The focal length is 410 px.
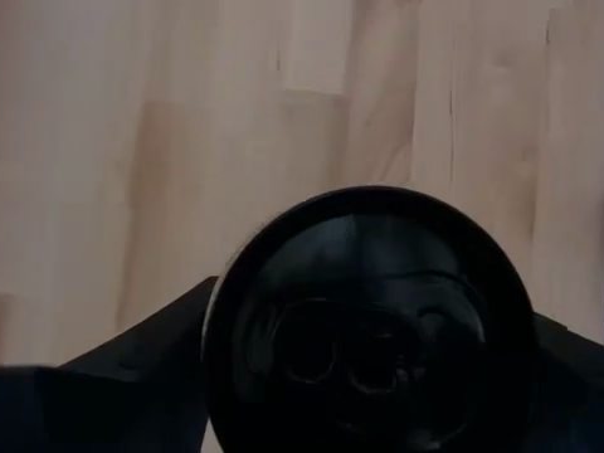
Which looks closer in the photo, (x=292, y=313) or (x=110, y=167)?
(x=292, y=313)

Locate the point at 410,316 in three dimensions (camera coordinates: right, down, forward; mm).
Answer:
(19, 16, 71)

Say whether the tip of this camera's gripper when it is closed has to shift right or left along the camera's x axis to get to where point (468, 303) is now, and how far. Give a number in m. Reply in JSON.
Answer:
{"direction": "right", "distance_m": 0.018}

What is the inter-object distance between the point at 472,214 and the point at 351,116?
108 mm

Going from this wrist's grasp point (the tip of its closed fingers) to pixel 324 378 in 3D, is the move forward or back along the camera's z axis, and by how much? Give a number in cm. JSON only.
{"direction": "back", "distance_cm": 4.0}

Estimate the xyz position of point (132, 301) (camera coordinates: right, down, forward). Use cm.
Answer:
(-11.1, 4.9, 26.8)

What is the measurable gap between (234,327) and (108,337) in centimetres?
23.1

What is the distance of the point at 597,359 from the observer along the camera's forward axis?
6.4 cm

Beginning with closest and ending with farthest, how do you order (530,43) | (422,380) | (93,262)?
(422,380)
(93,262)
(530,43)

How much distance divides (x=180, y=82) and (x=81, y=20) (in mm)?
80

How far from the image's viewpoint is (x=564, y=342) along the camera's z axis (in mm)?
69

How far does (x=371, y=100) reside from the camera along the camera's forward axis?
0.930 feet

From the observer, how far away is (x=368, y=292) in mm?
71

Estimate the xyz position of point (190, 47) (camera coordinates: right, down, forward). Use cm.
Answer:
(-7.6, -12.3, 28.0)

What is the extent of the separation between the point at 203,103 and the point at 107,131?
6.6 centimetres

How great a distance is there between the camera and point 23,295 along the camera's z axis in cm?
26.6

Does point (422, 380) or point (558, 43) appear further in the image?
point (558, 43)

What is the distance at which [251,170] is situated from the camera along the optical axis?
277mm

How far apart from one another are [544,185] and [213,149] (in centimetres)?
23.3

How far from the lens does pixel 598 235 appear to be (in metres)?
0.28

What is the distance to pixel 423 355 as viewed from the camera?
7.0 centimetres

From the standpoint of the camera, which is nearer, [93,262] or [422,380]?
[422,380]

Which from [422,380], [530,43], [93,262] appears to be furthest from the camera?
[530,43]

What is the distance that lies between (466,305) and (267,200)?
8.38 inches

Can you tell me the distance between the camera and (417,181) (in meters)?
0.28

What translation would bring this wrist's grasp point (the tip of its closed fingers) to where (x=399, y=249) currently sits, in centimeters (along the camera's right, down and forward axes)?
(0.5, -1.6, -3.7)

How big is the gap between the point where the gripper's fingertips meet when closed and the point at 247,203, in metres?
0.18
